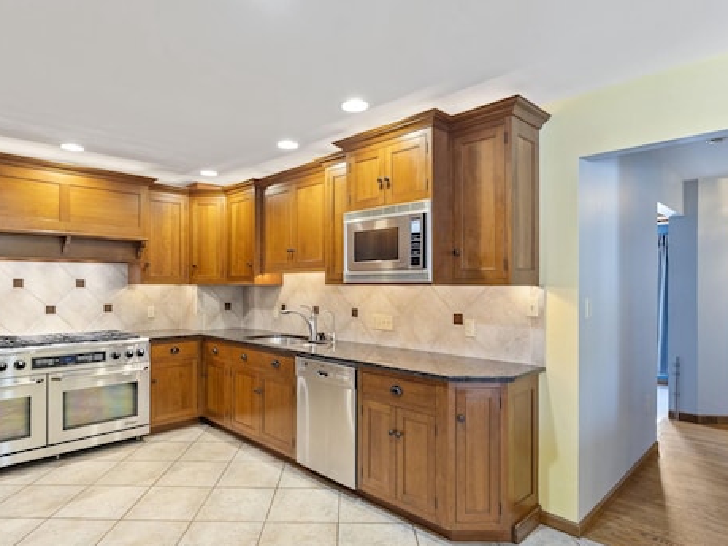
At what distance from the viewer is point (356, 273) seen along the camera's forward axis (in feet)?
11.0

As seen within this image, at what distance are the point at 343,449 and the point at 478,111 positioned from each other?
227 centimetres

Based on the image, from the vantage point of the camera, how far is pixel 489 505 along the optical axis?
258 cm

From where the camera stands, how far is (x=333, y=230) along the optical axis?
143 inches

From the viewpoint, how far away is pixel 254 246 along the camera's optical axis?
4.52 metres

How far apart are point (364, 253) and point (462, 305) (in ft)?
2.50

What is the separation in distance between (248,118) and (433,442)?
7.42ft

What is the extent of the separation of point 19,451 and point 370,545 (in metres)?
2.75

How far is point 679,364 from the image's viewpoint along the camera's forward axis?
17.5 ft

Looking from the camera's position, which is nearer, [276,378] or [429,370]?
[429,370]

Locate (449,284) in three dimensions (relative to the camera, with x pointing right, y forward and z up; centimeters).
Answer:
(53, 302, -8)

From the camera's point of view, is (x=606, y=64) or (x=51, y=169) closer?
(x=606, y=64)

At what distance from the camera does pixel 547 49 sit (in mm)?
2226

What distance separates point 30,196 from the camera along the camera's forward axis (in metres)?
3.75

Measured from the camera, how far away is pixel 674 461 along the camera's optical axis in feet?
13.1

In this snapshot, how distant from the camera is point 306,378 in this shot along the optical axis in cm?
341

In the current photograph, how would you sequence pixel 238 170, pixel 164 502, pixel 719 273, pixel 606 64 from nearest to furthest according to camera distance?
pixel 606 64, pixel 164 502, pixel 238 170, pixel 719 273

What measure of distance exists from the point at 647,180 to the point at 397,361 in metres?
2.54

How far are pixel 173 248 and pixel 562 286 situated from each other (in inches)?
144

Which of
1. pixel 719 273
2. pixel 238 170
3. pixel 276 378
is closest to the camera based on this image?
pixel 276 378

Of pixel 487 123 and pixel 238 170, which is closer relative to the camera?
pixel 487 123

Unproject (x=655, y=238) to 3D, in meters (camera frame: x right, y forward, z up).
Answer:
(2.44, 4.16, 0.28)

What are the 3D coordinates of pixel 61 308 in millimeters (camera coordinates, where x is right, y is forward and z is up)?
(-2802, 4233, -332)
